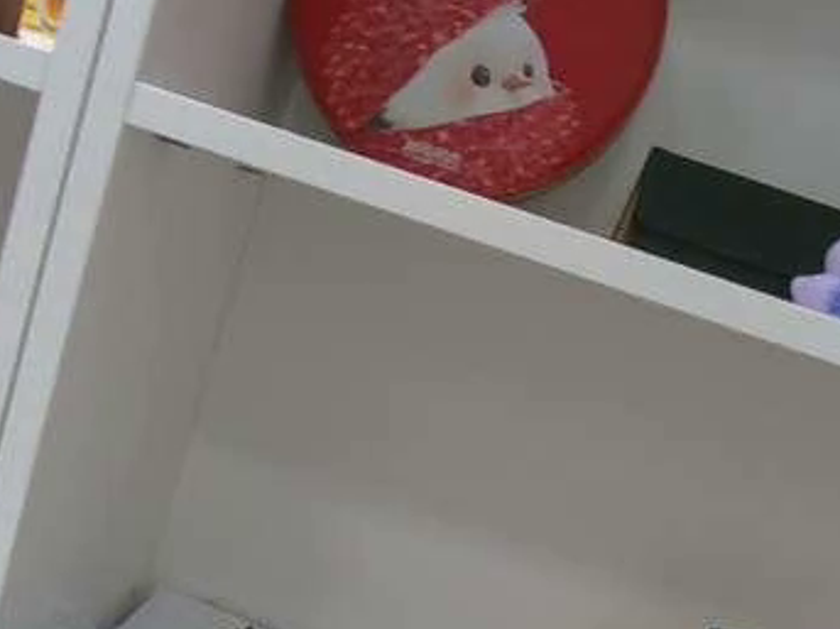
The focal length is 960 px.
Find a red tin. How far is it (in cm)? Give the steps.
Location: (478, 13)
Endpoints: (287, 18), (667, 18)
Size in pixels = 667 - 287 = 380 px
Physical size ≈ 21.7 cm
Distance from the camera = focal length * physical size / size in pixels = 960 * 21.7 / 380 = 54.8 cm
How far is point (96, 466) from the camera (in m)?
0.520
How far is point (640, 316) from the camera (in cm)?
64.1
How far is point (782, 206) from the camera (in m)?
0.543
